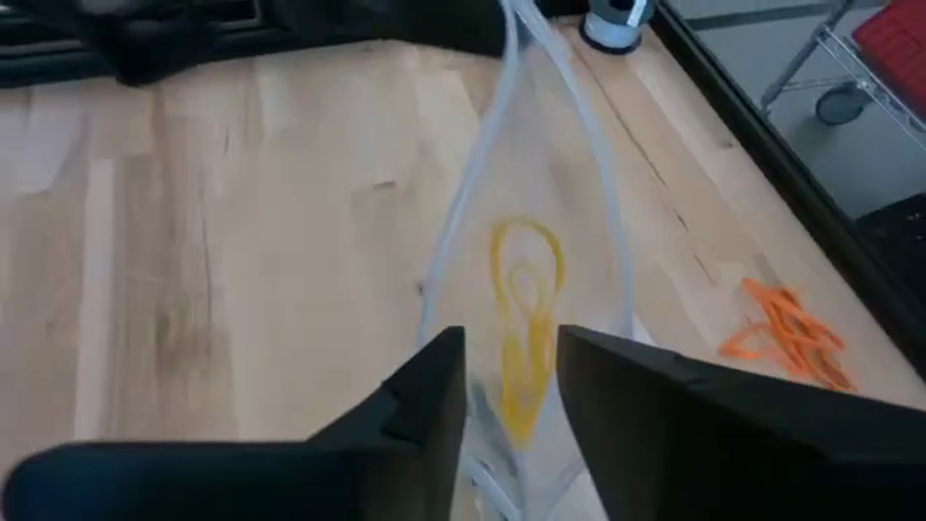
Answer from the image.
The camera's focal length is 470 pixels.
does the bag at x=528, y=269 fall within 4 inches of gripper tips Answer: No.
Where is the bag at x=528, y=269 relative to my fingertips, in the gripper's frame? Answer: 1.4 inches right, then 2.8 inches down, then 8.8 inches forward.
